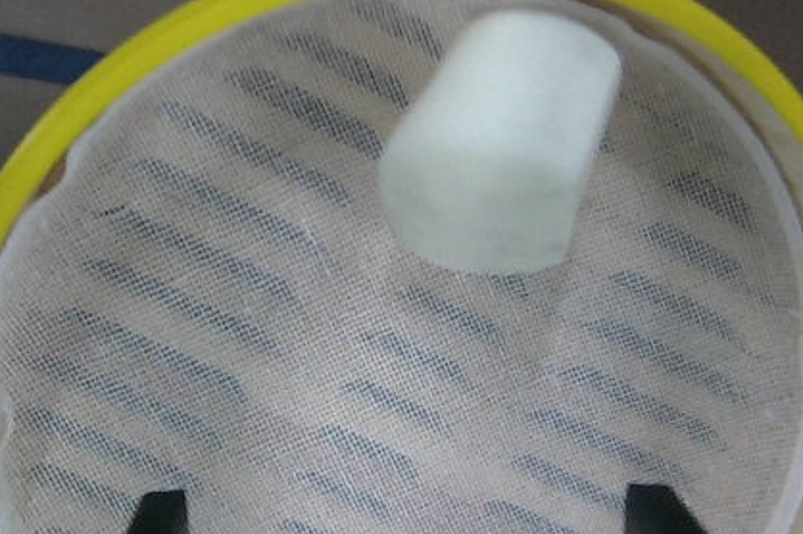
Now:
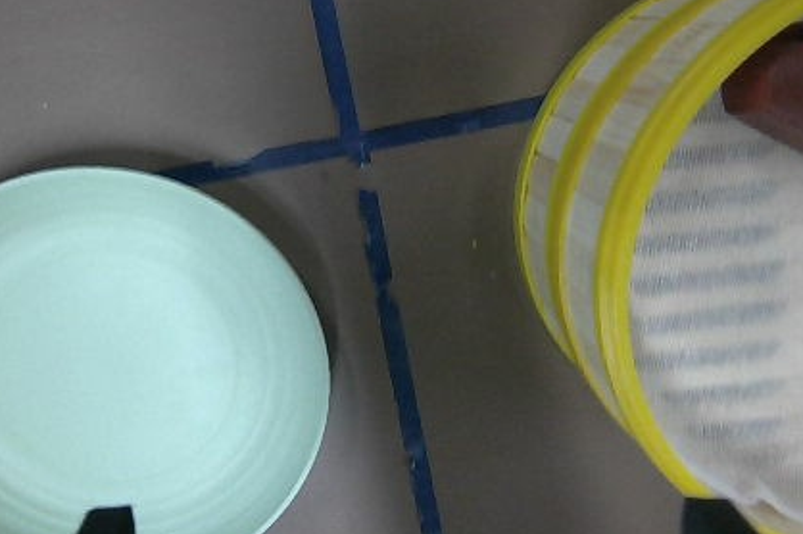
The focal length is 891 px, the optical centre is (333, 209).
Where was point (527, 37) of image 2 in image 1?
out of view
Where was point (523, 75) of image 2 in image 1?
[97, 10]
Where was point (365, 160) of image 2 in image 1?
out of view
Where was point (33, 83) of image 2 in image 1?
out of view
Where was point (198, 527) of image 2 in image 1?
out of view
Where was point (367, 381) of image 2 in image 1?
out of view
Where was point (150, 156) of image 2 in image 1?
out of view
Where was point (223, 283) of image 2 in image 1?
out of view
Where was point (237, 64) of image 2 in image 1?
out of view
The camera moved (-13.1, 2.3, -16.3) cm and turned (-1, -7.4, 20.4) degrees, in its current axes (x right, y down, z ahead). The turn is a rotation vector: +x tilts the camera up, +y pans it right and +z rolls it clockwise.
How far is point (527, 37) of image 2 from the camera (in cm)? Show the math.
In image 1: out of view, so can't triangulate
Estimated depth ≈ 39.5 cm
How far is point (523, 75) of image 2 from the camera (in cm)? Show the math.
In image 1: (97, 10)
Lens distortion: small
With the camera's turn undone = (97, 10) rotated by (1, 7.4, -20.4) degrees = (159, 73)
Disparity in x = 159 − 523 = -364 px
Pixels from centre = 159 − 333 = -174 px
Depth = (focal length × move right − pixels from centre × move ahead) / disparity = (891 × (-13.1) − (-174) × (-16.3)) / (-364) = (-11672.1 − 2836.2) / (-364) = -14508.3 / (-364) = 39.9 cm
